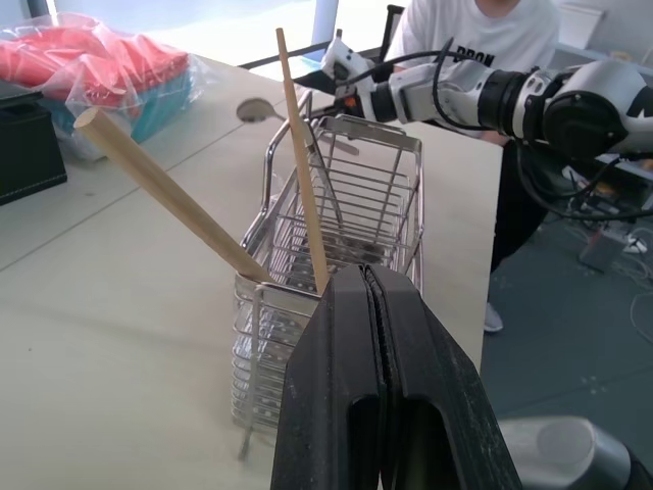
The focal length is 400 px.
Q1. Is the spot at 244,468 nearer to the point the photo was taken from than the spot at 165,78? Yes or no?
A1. yes

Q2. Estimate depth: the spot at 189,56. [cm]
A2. 59.2

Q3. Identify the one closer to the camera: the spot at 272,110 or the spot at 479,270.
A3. spot at 479,270

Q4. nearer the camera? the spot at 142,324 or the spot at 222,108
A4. spot at 142,324

